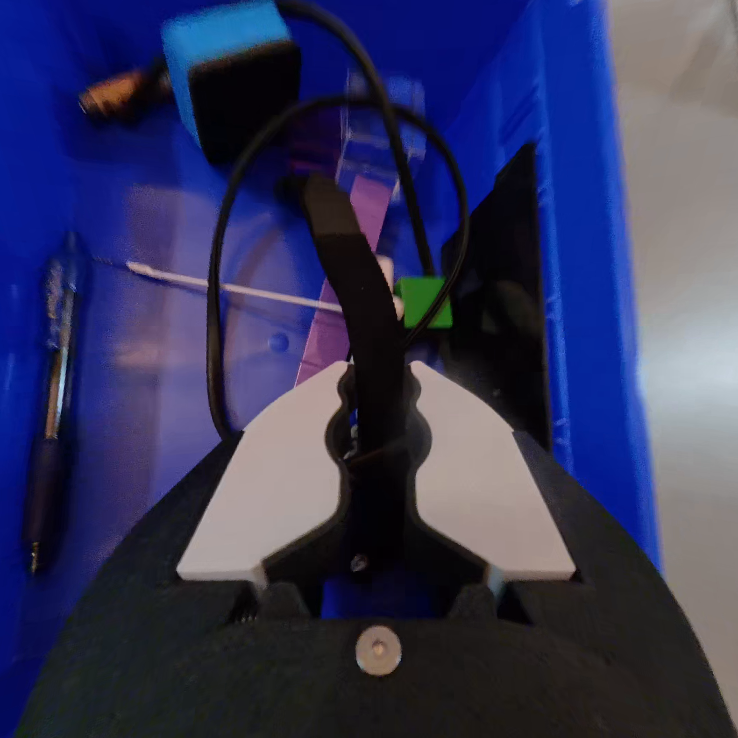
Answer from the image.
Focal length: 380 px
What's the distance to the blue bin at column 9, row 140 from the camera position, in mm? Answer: Approx. 147 mm
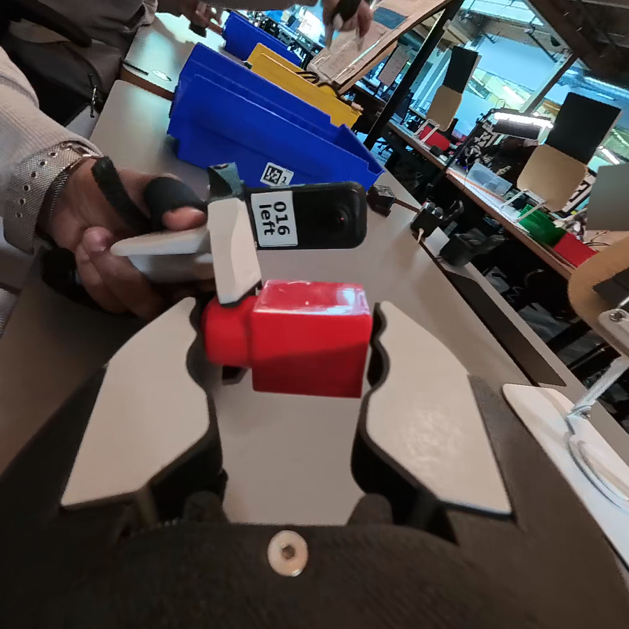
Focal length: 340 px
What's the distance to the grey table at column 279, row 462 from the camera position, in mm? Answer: Approx. 210 mm
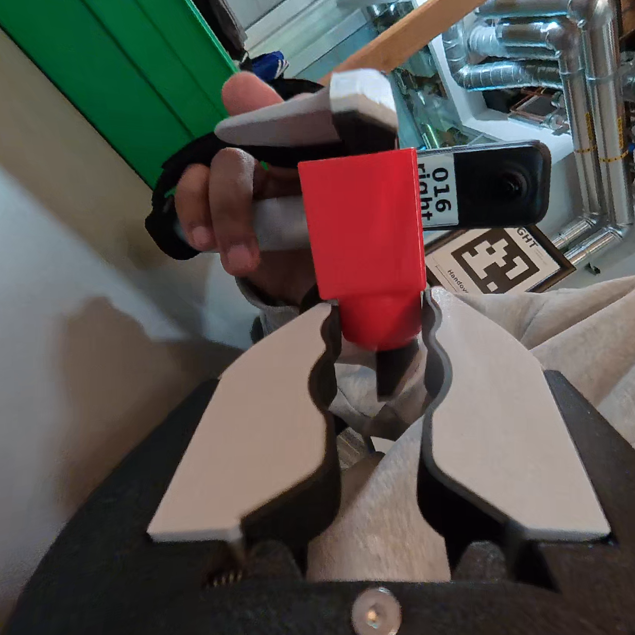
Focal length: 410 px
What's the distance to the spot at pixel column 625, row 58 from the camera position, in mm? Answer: Approx. 2166 mm
